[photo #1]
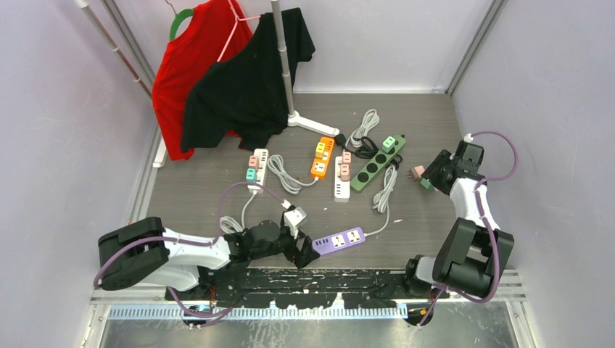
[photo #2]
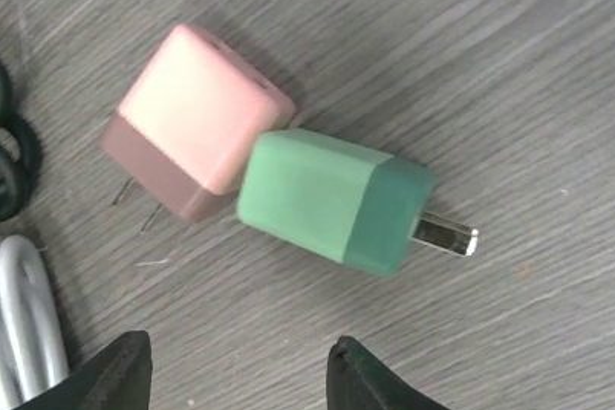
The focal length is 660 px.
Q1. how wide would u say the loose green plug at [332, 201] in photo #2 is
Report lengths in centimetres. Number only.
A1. 3.0

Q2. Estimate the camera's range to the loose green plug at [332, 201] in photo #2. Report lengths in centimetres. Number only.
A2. 16.7

